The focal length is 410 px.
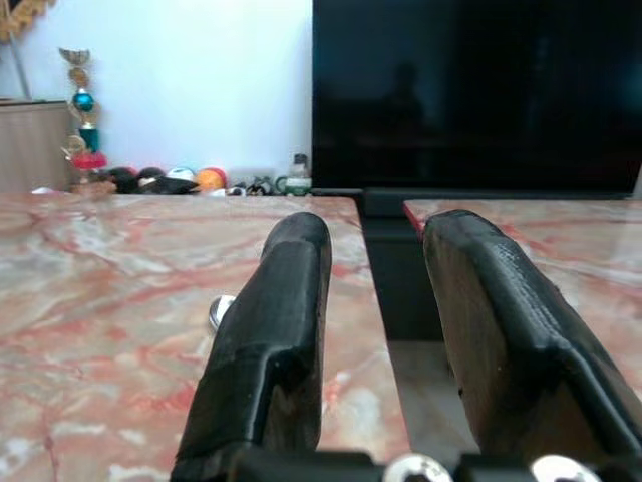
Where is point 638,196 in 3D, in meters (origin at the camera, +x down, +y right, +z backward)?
(-0.157, 1.125, -1.428)

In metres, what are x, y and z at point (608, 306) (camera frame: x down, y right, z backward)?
(0.075, 0.321, -0.451)

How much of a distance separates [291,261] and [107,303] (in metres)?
0.44

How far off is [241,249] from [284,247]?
0.53 metres

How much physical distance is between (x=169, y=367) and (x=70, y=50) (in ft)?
4.43

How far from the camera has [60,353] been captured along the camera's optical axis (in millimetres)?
360

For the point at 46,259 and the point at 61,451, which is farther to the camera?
the point at 46,259

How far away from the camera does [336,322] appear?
1.356 feet

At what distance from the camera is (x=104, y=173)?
1330 mm

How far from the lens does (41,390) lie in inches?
12.47

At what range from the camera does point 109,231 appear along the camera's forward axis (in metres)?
0.66

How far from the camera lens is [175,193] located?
1.14m

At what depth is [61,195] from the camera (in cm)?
88.1

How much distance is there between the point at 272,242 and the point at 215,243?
1.809ft

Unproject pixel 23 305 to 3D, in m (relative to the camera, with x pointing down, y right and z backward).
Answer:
(0.071, -0.328, -0.437)

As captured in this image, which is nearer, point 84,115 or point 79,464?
point 79,464

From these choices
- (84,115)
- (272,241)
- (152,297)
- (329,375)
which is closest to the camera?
(272,241)

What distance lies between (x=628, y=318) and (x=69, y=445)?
52.3 cm

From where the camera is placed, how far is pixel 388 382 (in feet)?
1.09

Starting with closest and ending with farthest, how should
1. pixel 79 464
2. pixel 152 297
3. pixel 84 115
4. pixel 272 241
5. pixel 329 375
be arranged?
pixel 272 241, pixel 79 464, pixel 329 375, pixel 152 297, pixel 84 115

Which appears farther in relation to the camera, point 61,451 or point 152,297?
point 152,297

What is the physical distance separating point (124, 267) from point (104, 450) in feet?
1.00

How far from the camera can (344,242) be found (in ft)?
2.04
